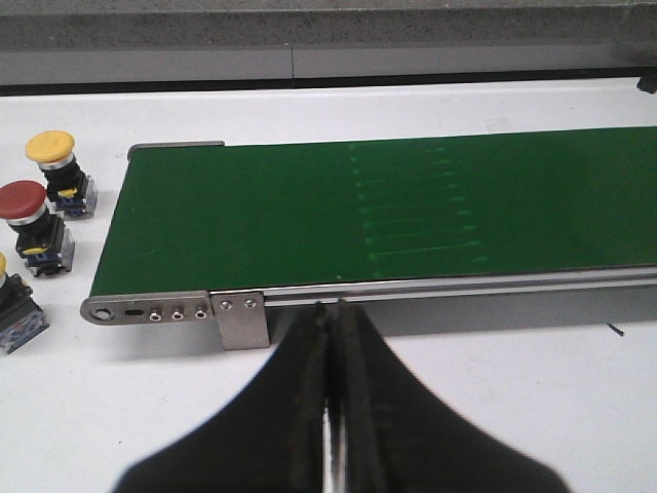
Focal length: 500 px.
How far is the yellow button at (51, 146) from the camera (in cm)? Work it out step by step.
Real span: about 3.7 cm
Edge pixels: (26, 146), (73, 146)
Span in pixels = 73 - 26 = 47 px
Depth = focal length * real span / span in pixels = 500 * 3.7 / 47 = 39.4 cm
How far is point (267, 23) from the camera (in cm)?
54.3
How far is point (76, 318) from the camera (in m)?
0.39
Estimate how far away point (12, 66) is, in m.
0.57
